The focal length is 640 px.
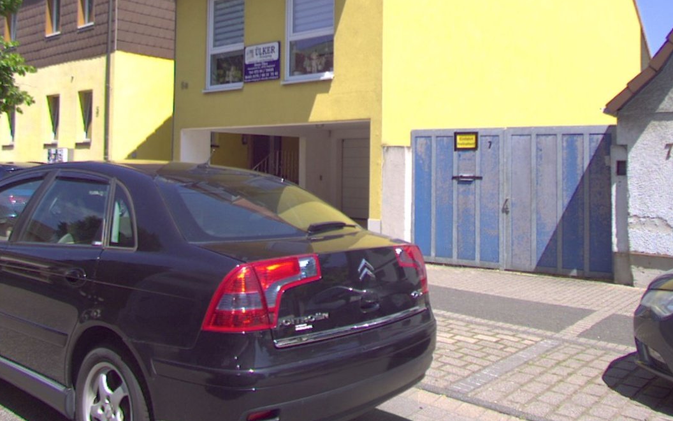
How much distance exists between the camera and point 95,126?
1562cm

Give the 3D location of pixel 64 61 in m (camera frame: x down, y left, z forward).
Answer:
(-3.91, 7.38, 16.67)

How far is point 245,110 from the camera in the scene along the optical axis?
39.6 ft

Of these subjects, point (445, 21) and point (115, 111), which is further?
point (115, 111)

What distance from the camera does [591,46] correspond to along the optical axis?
17226 millimetres

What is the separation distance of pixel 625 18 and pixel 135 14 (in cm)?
1462

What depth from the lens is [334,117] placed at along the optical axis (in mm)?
10631

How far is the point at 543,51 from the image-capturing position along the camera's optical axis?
1480 cm

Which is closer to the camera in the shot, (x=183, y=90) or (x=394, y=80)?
(x=394, y=80)

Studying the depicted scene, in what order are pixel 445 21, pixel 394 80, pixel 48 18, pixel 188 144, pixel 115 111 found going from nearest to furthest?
pixel 394 80 → pixel 445 21 → pixel 188 144 → pixel 115 111 → pixel 48 18

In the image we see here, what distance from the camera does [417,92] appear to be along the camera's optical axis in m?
10.7

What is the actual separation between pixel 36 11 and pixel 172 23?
4676 millimetres

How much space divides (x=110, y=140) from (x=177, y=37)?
11.1 feet

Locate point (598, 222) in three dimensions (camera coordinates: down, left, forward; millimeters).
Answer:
(136, -3500, 8717)

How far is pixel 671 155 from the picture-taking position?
7778mm

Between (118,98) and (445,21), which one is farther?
(118,98)

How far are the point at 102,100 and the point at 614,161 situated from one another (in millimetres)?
11957

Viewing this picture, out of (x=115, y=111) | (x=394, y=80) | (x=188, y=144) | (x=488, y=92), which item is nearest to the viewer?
(x=394, y=80)

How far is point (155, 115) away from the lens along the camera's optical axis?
1607cm

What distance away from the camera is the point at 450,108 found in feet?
38.1

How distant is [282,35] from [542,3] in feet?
22.4

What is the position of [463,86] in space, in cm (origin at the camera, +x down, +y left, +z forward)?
(-228, -239, 1194)

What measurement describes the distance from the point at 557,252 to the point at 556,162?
1190mm
